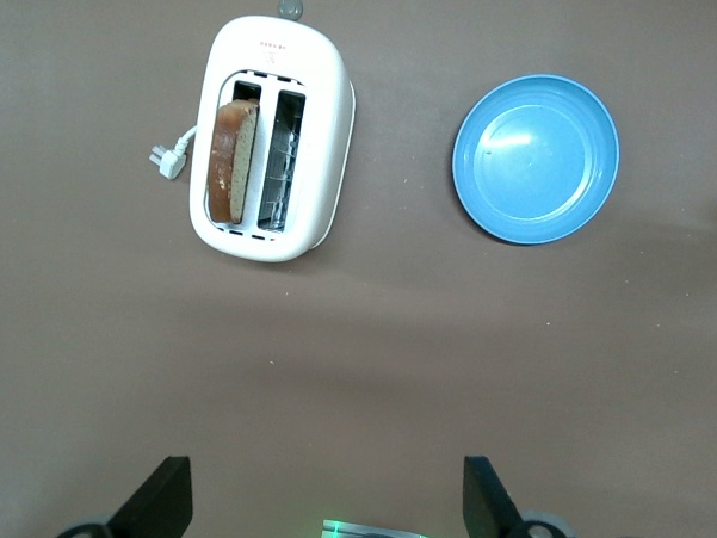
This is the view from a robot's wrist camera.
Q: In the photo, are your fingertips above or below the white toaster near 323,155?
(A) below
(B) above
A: A
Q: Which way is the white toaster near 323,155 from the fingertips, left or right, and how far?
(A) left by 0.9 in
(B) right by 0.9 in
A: A
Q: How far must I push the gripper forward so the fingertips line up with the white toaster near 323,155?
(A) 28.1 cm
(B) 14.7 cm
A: A
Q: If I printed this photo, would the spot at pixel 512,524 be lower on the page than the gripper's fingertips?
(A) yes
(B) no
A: A
